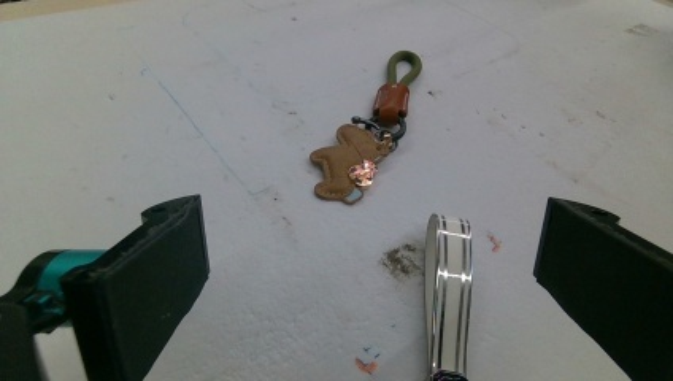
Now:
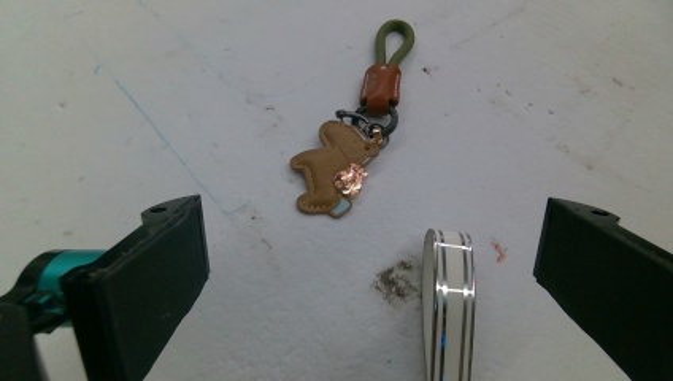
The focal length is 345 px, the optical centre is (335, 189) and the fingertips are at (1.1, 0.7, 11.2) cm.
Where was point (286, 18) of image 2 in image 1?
[309, 43]
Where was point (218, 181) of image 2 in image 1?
[245, 167]
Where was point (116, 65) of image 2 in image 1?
[160, 70]
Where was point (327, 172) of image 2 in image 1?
[343, 165]
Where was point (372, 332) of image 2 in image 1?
[378, 300]
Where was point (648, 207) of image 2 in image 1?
[628, 217]
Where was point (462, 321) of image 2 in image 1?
[460, 296]
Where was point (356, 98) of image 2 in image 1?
[370, 109]
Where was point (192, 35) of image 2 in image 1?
[227, 51]
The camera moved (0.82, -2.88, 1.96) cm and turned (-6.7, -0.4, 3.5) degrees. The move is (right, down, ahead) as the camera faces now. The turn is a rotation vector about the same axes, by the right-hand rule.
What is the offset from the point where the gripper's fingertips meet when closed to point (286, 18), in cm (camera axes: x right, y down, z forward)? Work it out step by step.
In image 1: (309, 43)
Lens distortion: small
Without the rotation = (309, 43) rotated by (6.7, 0.4, -3.5) degrees = (299, -5)
Disparity in y = -5 - 18 = -23 px
Pixels from centre = -5 - 189 = -194 px
Depth = (focal length * move down - pixels from centre * move ahead) / disparity = (345 * (-2.88) - (-194) * 1.96) / (-23) = (-993.6 - (-380.24)) / (-23) = -613.36 / (-23) = 26.7 cm
Right of the camera ~ -3.8 cm
Down from the camera ~ -13.4 cm
From the fingertips = (right, down, depth) - fingertips = (-3.8, -13.4, 26.7) - (1.1, 0.7, 11.2) = (-4.9, -14.1, 15.5) cm
Would the fingertips close on that exact spot? no
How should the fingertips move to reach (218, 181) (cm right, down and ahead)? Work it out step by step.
In image 1: (245, 167)
Lens distortion: small
Without the rotation = (245, 167) rotated by (6.7, 0.4, -3.5) degrees = (244, 132)
Disparity in y = 132 - 181 = -49 px
Pixels from centre = 132 - 189 = -57 px
Depth = (focal length * move down - pixels from centre * move ahead) / disparity = (345 * (-2.88) - (-57) * 1.96) / (-49) = (-993.6 - (-111.72)) / (-49) = -881.88 / (-49) = 18.0 cm
Right of the camera = (x - centre x) * depth / focal length = (218 - 335) * 18.0 / 345 = -6.1 cm
Down from the camera = (y - centre y) * depth / focal length = (181 - 189) * 18.0 / 345 = -0.4 cm
From the fingertips = (right, down, depth) - fingertips = (-6.1, -0.4, 18.0) - (1.1, 0.7, 11.2) = (-7.2, -1.1, 6.8) cm
Would the fingertips close on that exact spot? no
